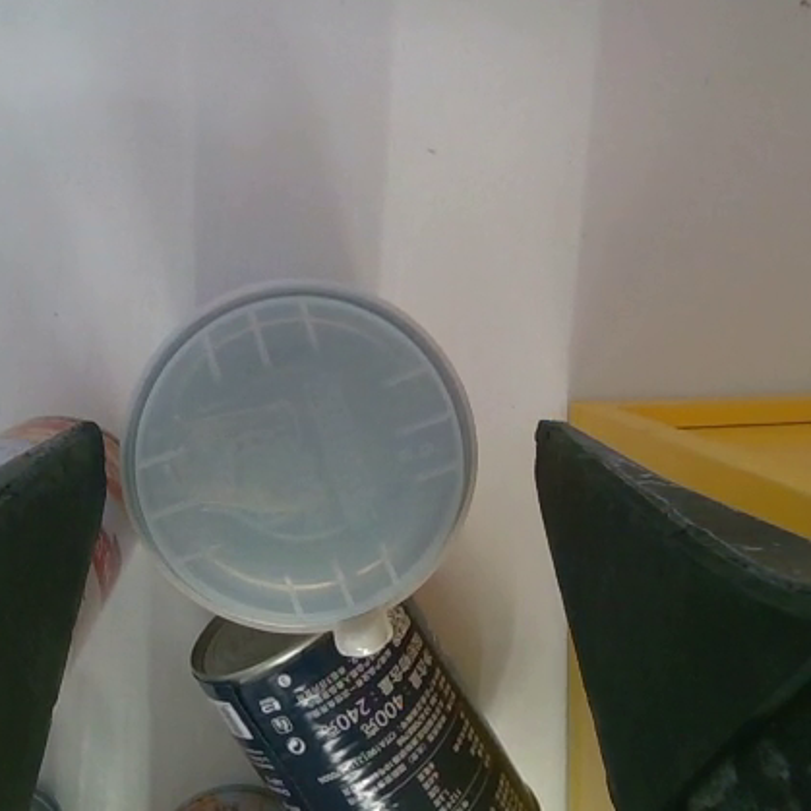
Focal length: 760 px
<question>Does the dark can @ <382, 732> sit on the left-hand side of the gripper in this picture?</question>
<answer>No.</answer>
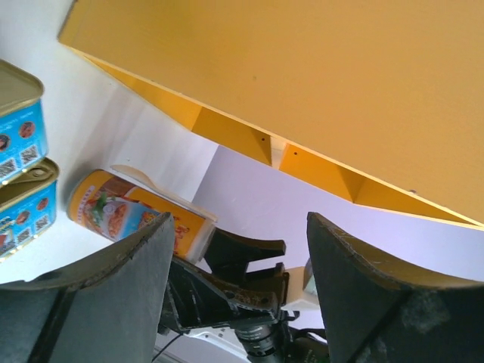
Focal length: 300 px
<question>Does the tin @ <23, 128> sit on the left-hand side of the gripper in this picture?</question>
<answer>Yes.</answer>
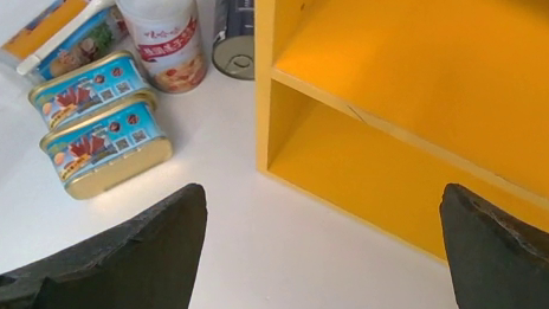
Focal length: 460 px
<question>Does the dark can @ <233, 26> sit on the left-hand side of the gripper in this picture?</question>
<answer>Yes.</answer>
